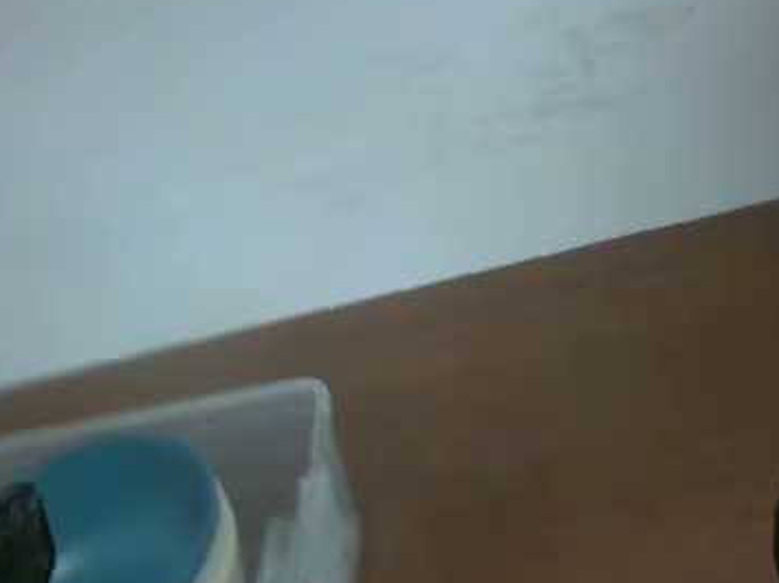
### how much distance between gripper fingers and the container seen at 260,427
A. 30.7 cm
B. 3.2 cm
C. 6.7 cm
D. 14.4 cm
A. 30.7 cm

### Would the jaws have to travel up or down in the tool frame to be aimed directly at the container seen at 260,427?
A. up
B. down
B. down

